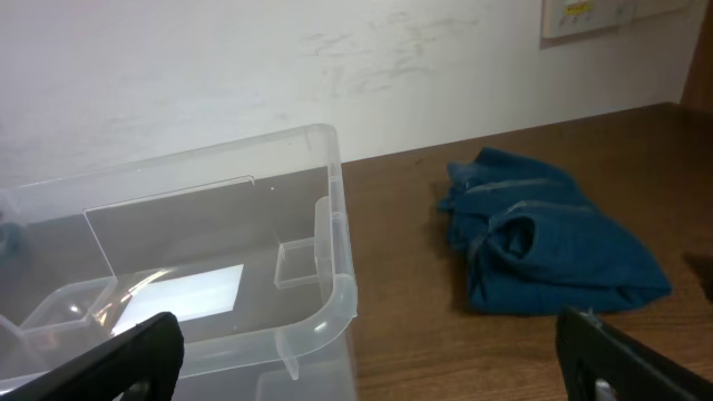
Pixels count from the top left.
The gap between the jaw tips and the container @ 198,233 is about 37.5 cm.
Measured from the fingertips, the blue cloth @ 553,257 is 22.2 cm away.
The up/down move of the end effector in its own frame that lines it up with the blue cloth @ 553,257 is 7.6 cm down.
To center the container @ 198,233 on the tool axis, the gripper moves 18.3 cm left and 14.1 cm down.
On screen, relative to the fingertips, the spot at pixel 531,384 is lower.
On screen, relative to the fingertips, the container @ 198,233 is higher.
